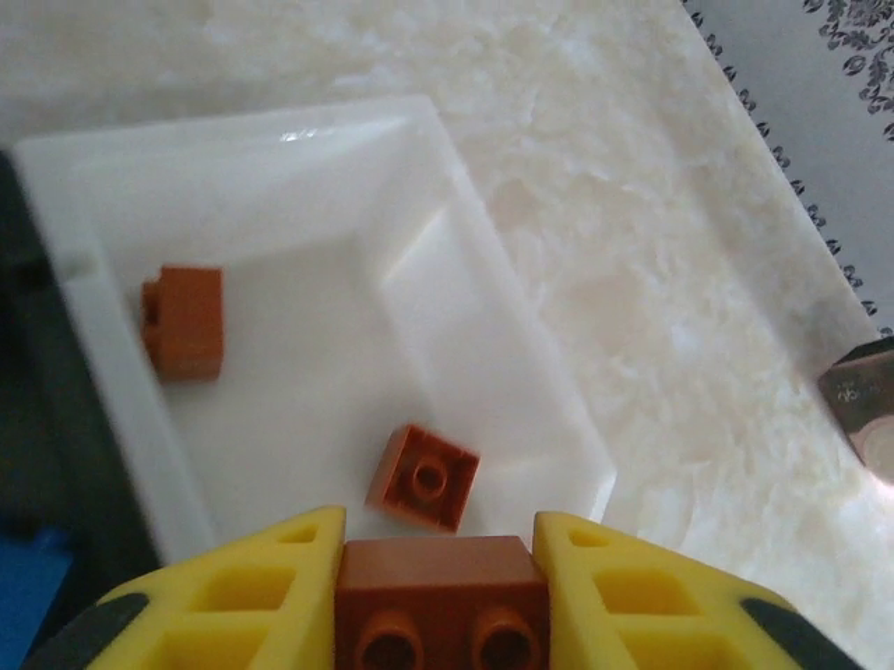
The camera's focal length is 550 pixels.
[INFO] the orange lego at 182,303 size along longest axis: 3.9 centimetres
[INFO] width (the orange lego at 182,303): 2.7 centimetres
